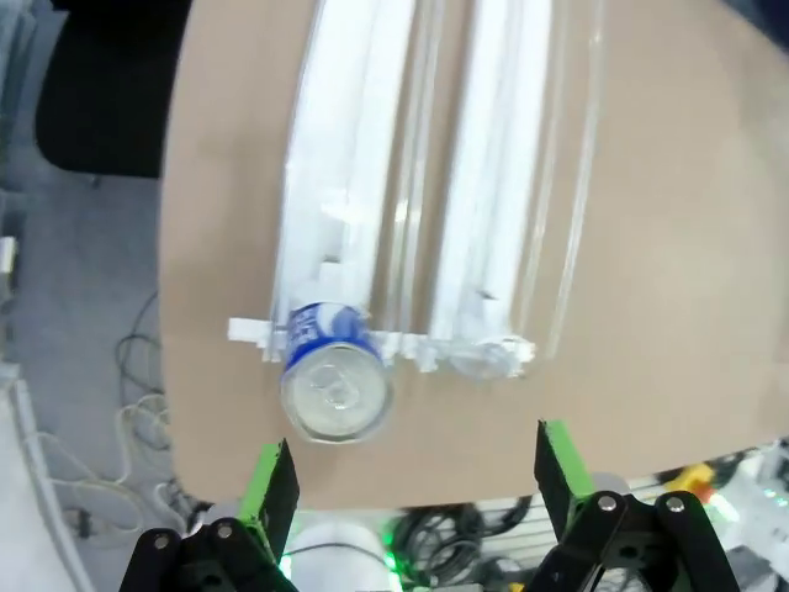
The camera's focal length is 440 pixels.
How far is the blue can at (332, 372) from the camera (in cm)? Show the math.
True size: about 4.7 cm
Endpoints: (284, 372), (386, 372)
Size in the image = 386 - 284 = 102 px
Distance from the camera = focal length * true size / size in the image = 440 * 4.7 / 102 = 20.3 cm
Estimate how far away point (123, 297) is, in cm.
112.0
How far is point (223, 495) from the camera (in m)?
0.36
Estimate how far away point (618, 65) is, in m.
0.33
